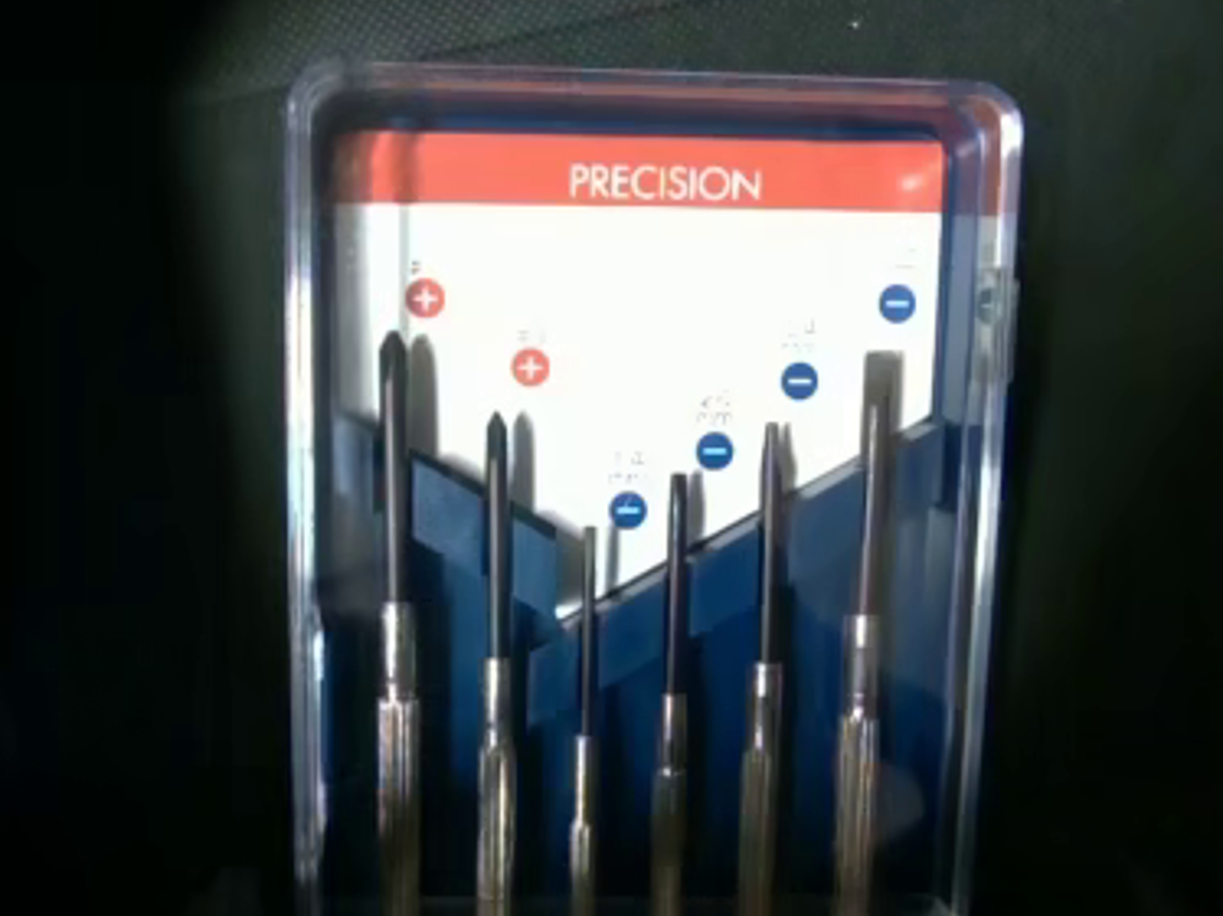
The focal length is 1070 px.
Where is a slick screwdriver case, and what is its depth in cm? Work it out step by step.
Position in the image: (652, 292)
Edges: (292, 608), (992, 608)
Span in pixels = 992 - 292 = 700 px
True span ≈ 8.1 cm
Distance from the camera = focal length * true span / span in pixels = 1070 * 8.1 / 700 = 12.4 cm
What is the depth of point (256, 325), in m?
0.117
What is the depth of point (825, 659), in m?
0.124
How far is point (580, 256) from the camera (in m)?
0.117
